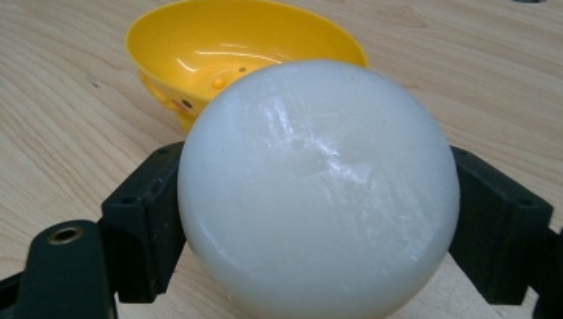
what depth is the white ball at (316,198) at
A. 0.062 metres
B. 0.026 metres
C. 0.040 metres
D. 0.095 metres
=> A. 0.062 metres
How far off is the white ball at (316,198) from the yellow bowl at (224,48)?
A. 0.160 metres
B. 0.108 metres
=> A. 0.160 metres
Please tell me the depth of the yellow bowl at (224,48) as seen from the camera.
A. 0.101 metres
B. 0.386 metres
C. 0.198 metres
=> C. 0.198 metres
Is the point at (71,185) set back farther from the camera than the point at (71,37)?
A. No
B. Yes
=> A. No
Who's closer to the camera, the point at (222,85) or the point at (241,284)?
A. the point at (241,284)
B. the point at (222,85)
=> A. the point at (241,284)
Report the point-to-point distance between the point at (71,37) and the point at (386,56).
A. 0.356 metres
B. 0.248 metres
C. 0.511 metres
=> B. 0.248 metres
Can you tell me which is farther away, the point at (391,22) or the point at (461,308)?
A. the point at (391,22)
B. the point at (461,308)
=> A. the point at (391,22)
